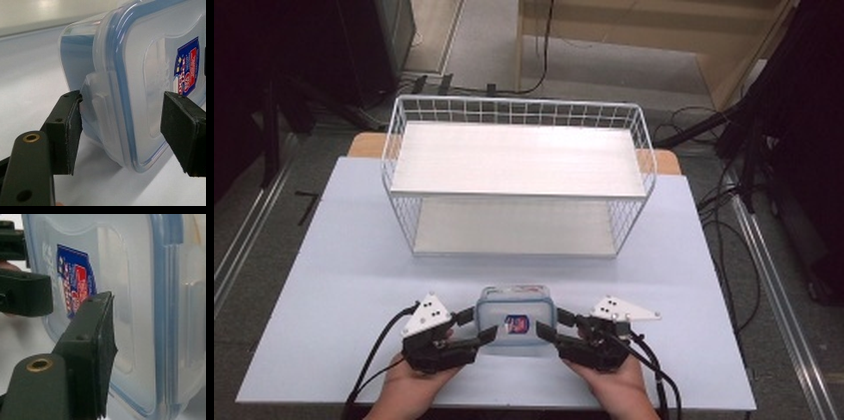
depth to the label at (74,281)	15 centimeters
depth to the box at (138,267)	9 centimeters
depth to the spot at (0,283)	15 centimeters
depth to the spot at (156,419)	10 centimeters
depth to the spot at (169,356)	9 centimeters
